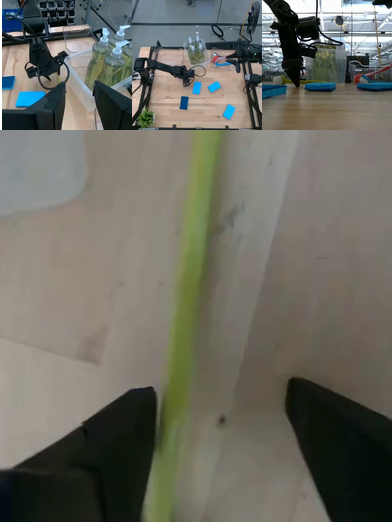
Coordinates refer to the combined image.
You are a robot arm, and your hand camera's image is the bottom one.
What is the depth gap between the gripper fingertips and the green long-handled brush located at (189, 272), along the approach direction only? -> Approx. 0.6cm.
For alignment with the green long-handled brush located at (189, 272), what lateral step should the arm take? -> 1.0cm left, roughly.
